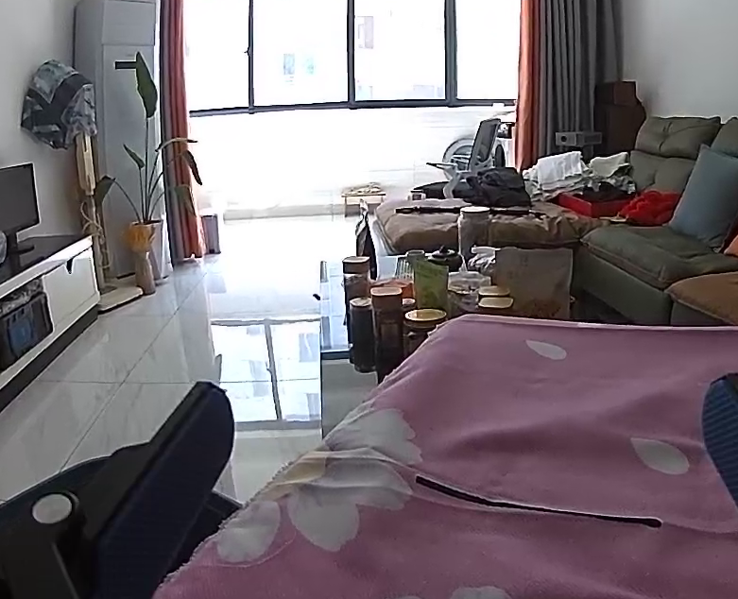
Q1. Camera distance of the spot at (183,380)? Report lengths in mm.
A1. 2114 mm

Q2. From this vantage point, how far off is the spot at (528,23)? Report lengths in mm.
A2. 3397 mm

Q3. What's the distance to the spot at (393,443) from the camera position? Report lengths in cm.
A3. 31.3 cm

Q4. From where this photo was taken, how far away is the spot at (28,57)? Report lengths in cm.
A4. 246.2 cm

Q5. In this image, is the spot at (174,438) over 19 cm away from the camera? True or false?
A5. False

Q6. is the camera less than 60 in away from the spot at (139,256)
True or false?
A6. False

